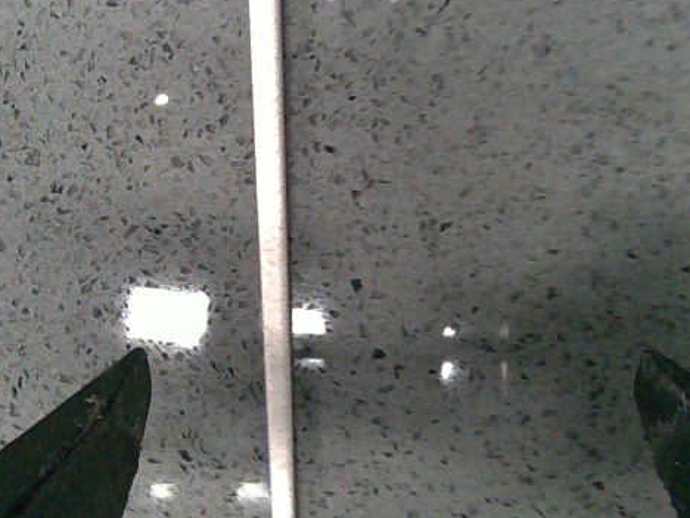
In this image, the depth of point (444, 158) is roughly 0.140 m.
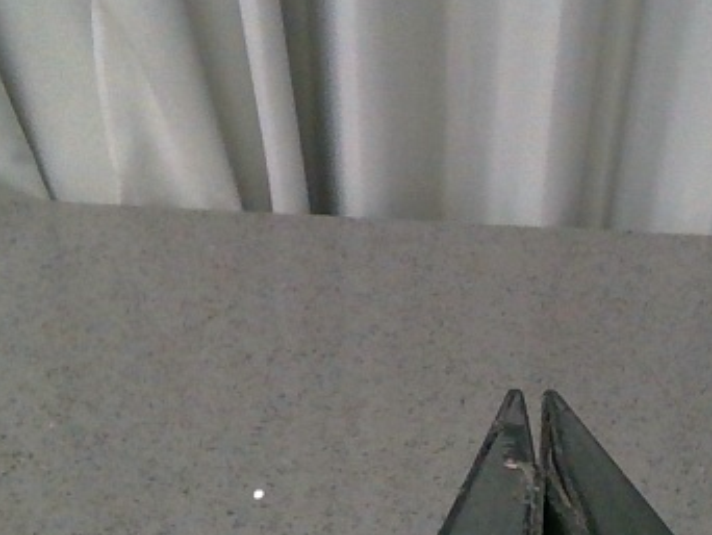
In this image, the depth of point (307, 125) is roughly 0.645 m.
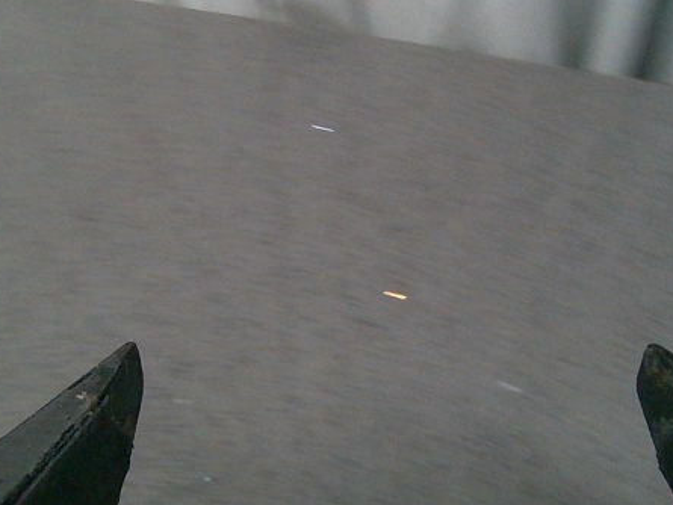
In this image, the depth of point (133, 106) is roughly 0.456 m.
